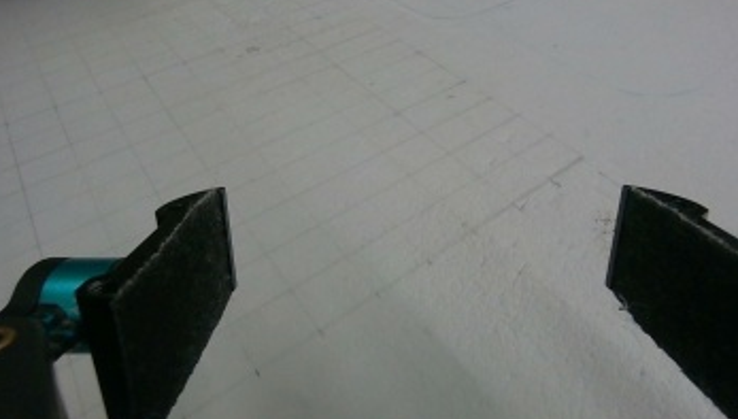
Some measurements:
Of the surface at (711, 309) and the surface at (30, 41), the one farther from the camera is the surface at (30, 41).
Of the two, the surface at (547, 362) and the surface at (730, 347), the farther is the surface at (547, 362).
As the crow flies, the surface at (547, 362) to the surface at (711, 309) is 8 cm.
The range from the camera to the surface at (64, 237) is 19 cm.
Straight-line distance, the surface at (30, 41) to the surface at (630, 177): 36 cm.
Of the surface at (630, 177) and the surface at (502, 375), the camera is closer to the surface at (502, 375).
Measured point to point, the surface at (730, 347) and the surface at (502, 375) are 8 cm apart.
